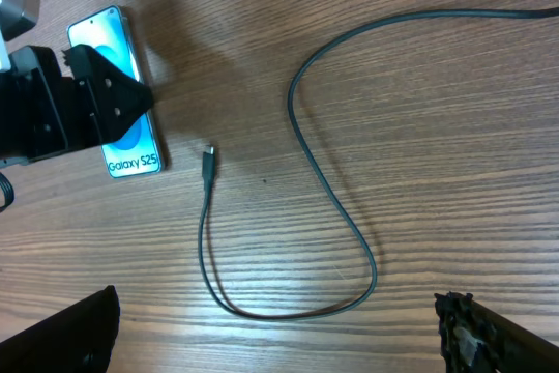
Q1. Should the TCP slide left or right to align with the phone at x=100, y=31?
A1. left

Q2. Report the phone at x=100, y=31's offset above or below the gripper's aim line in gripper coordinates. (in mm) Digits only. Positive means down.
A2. -73

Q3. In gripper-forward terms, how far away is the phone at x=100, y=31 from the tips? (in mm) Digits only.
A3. 245

